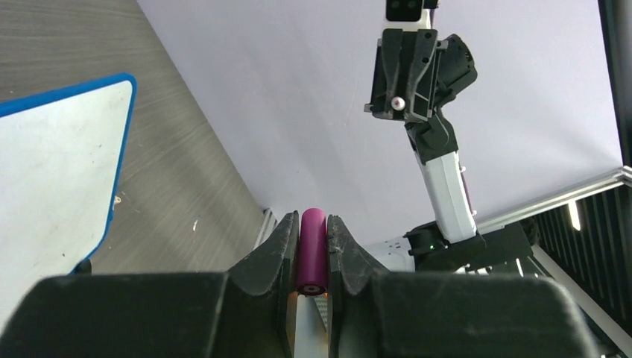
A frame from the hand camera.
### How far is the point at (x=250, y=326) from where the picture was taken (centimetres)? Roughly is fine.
5 cm

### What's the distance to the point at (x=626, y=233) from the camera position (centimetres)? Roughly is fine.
301 cm

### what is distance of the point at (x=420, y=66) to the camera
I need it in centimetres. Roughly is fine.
34 cm

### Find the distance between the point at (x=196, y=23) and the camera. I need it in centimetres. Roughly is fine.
74 cm

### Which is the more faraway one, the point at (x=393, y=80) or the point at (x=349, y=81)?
The point at (x=349, y=81)

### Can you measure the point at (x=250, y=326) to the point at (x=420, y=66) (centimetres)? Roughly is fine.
34 cm

